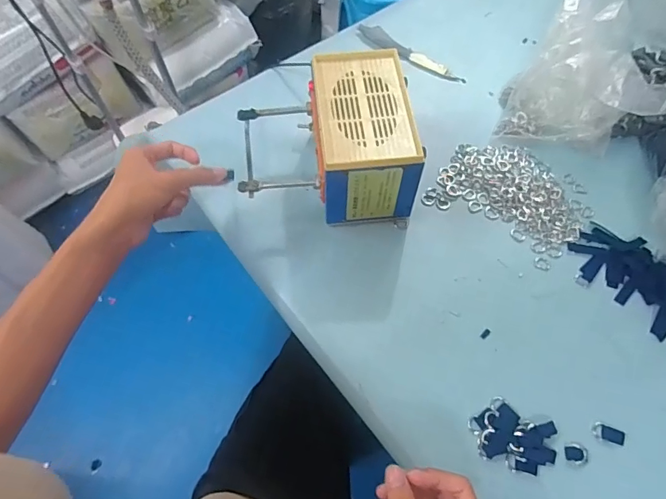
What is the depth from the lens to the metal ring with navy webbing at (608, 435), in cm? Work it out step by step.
Edges: (592, 428), (625, 440)
Real size parallel to the image plane ≈ 3.6 cm
Apparent size = √((625 - 592)² + (440 - 428)²) = 35 px
Focal length ≈ 450 px
Distance from the camera = focal length · real size / apparent size = 450 · 3.6 / 35 = 46.3 cm
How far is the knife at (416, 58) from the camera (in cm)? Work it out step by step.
Edges: (359, 24), (454, 81)
Real size parallel to the image plane ≈ 18.2 cm
Apparent size = √((454 - 359)² + (81 - 24)²) = 111 px
Distance from the camera = focal length · real size / apparent size = 450 · 18.2 / 111 = 73.8 cm
